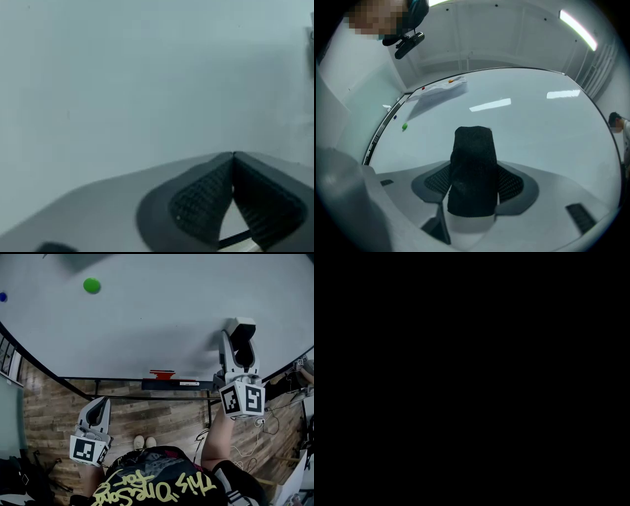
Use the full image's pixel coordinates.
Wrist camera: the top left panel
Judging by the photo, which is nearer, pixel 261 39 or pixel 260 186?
pixel 260 186

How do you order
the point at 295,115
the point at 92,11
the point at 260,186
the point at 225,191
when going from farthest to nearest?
the point at 295,115 > the point at 92,11 > the point at 225,191 > the point at 260,186

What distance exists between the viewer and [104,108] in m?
0.23

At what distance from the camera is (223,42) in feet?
0.73

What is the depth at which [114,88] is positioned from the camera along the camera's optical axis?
22.5 centimetres

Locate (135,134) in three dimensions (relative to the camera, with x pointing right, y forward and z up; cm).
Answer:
(-2.7, 23.4, -1.1)

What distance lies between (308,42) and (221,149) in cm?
30.7

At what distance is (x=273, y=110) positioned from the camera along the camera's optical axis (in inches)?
9.52

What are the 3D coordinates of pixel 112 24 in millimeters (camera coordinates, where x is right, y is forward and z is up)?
(-70, 212, 129)

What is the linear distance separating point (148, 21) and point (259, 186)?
9.17 inches

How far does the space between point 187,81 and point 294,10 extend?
0.31 meters

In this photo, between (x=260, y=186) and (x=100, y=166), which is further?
(x=100, y=166)

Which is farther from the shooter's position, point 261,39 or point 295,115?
point 295,115

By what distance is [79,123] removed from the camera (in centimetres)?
22.9

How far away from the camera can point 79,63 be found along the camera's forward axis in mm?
218

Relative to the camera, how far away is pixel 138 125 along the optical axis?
23.3cm

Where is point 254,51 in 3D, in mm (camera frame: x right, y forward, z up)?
(158, 225, 121)

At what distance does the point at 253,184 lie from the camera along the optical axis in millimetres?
86

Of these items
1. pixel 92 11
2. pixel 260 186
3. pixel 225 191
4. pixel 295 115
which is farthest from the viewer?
pixel 295 115

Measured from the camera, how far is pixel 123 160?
238mm

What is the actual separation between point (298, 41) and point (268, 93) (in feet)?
0.50

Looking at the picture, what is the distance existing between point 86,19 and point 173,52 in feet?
0.43

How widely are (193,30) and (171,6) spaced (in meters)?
0.05
